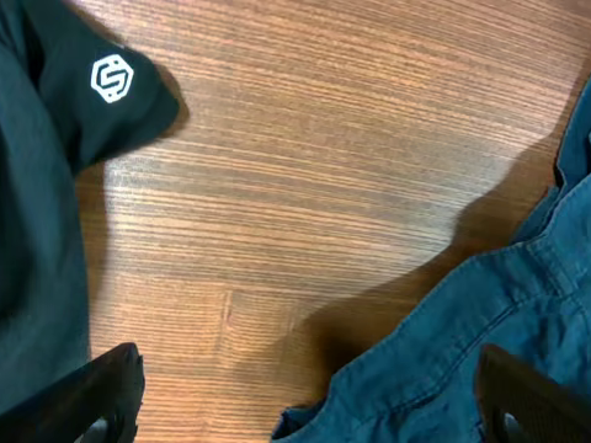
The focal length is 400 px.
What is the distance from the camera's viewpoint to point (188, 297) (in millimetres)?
207

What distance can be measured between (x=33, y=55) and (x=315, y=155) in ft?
0.42

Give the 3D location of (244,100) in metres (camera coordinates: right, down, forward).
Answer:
(-0.025, -0.060, 0.199)

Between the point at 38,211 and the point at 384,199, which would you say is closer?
the point at 38,211

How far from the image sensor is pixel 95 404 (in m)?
0.08

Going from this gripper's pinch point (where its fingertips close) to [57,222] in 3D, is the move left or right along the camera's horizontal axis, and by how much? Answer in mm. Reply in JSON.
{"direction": "left", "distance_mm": 101}

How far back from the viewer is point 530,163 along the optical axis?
226 millimetres

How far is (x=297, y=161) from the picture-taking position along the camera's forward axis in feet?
0.68

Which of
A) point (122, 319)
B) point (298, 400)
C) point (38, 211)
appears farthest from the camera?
point (298, 400)

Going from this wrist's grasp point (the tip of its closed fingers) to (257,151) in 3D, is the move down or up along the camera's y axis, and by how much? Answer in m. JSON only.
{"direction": "up", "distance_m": 0.069}

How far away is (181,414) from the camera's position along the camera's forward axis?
214 millimetres

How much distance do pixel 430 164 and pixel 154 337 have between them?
0.566 ft

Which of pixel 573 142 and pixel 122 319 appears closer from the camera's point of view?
pixel 122 319

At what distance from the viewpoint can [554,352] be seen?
0.24 m

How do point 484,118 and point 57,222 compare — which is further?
point 484,118

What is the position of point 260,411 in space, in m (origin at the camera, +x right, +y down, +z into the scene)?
(-0.019, 0.105, 0.220)

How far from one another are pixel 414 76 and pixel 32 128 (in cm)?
17.8

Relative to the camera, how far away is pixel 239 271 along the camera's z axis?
209 millimetres

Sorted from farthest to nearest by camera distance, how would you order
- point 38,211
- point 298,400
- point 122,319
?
point 298,400 → point 122,319 → point 38,211

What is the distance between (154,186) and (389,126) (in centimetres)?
12.4

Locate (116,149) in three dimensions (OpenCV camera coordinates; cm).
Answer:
(-8.2, -3.3, 18.7)

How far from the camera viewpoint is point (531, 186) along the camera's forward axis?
228mm

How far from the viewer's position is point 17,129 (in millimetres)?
157

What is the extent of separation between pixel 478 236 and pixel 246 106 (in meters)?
0.15

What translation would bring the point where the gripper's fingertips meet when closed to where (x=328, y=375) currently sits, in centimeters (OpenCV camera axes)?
(1.5, 5.3, 12.9)

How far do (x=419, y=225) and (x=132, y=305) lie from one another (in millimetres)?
157

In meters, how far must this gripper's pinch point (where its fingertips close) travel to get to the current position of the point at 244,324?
0.12
